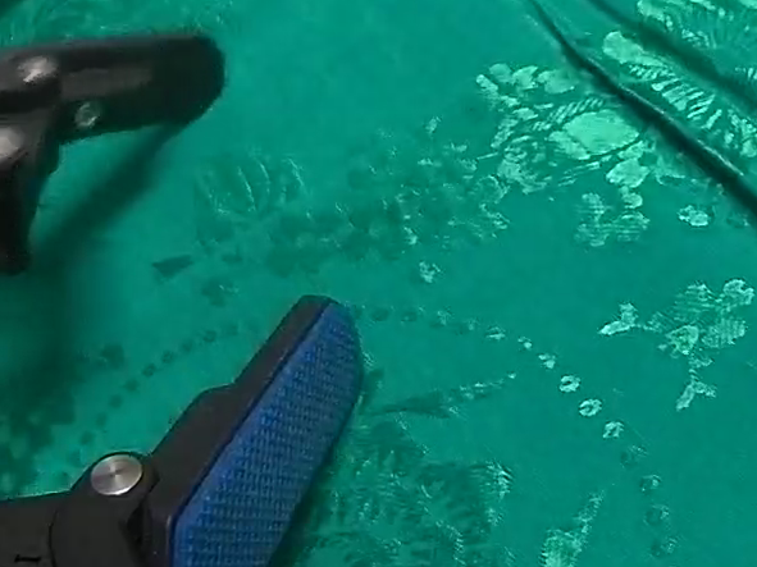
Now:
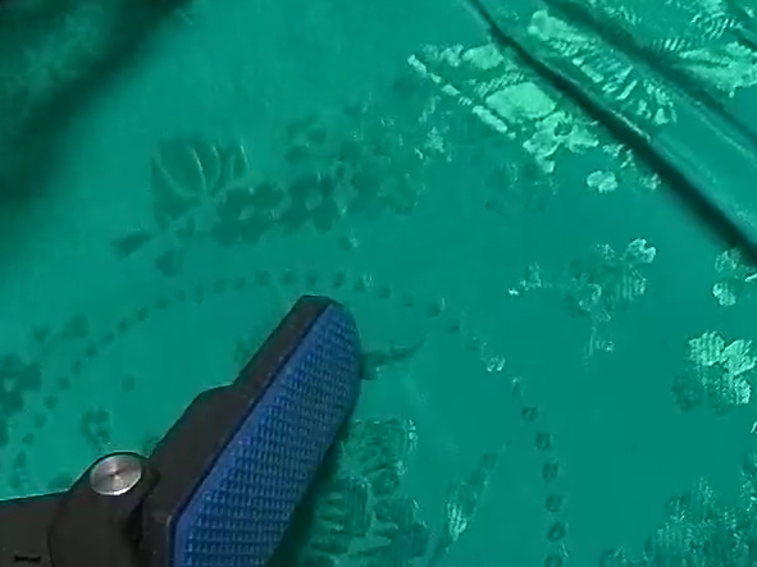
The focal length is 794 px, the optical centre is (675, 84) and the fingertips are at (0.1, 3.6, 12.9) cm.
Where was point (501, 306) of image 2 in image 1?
[593, 347]
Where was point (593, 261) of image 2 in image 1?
[689, 301]
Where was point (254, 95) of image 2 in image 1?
[305, 111]
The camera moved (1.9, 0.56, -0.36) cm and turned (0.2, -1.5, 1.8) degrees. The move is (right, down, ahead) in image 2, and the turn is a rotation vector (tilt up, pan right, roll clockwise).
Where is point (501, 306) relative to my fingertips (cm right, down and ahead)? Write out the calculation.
In image 1: (593, 347)
Lens distortion: small
With the camera's turn undone = (593, 347) rotated by (-0.2, 1.5, -1.8) degrees = (622, 352)
Parallax in x = 622 - 501 = 121 px
Pixels from centre = 622 - 675 = -53 px
Depth = (focal length × move right - pixels from centre × move ahead) / parallax = (794 × 1.9 - (-53) × (-0.36)) / 121 = (1508.6 - 19.08) / 121 = 1489.52 / 121 = 12.3 cm
Right of the camera ≈ -2.8 cm
Down from the camera ≈ 3.6 cm
From the fingertips = (right, down, depth) - fingertips = (-2.8, 3.6, 12.3) - (0.1, 3.6, 12.9) = (-2.9, 0.0, -0.6) cm
Is that point where the fingertips would close? maybe
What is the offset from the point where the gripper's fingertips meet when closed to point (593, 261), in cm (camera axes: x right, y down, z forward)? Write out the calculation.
In image 1: (689, 301)
Lens distortion: small
With the camera's turn undone = (689, 301) rotated by (-0.2, 1.5, -1.8) degrees = (717, 303)
Parallax in x = 717 - 593 = 124 px
Pixels from centre = 717 - 675 = 42 px
Depth = (focal length × move right - pixels from centre × move ahead) / parallax = (794 × 1.9 - 42 × (-0.36)) / 124 = (1508.6 - (-15.12)) / 124 = 1523.72 / 124 = 12.3 cm
Right of the camera = (x - centre x) × depth / focal length = (593 - 675) × 12.3 / 794 = -1.3 cm
Down from the camera = (y - centre y) × depth / focal length = (261 - 84) × 12.3 / 794 = 2.7 cm
From the fingertips = (right, down, depth) - fingertips = (-1.3, 2.7, 12.3) - (0.1, 3.6, 12.9) = (-1.4, -0.9, -0.6) cm
Is that point where the fingertips would close? yes
